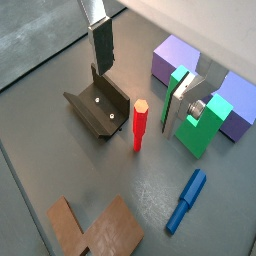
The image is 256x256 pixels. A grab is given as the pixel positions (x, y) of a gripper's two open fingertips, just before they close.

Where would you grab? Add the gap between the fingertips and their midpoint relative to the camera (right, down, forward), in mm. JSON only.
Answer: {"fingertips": [[126, 119], [152, 123]], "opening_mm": 44, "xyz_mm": [25, -8, 264]}

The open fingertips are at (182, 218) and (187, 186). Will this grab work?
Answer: No

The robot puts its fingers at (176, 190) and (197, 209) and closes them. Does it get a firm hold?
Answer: Yes

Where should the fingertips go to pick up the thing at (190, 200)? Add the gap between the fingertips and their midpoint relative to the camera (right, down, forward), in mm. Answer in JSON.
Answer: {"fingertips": [[174, 189], [196, 213]], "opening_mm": 44, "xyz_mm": [105, 97, 270]}

